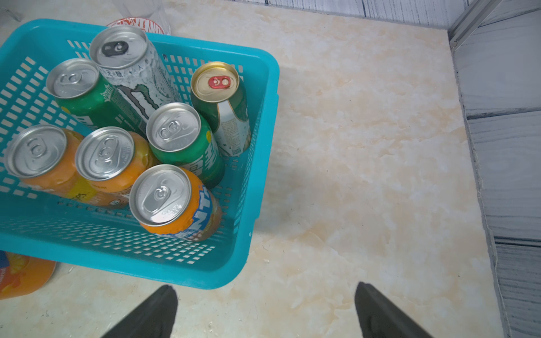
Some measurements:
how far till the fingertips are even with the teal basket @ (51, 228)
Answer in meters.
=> 0.098 meters
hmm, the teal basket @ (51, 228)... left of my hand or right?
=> left
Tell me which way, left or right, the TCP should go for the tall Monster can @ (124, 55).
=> left
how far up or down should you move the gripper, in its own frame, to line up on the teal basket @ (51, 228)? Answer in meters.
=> 0.050 meters down
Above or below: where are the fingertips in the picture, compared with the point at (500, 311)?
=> above
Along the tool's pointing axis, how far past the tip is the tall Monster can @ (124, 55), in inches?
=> 5.5 inches
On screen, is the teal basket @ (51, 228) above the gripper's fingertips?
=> yes
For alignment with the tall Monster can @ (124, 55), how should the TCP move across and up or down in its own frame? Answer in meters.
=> 0.134 meters to the left and 0.105 meters up
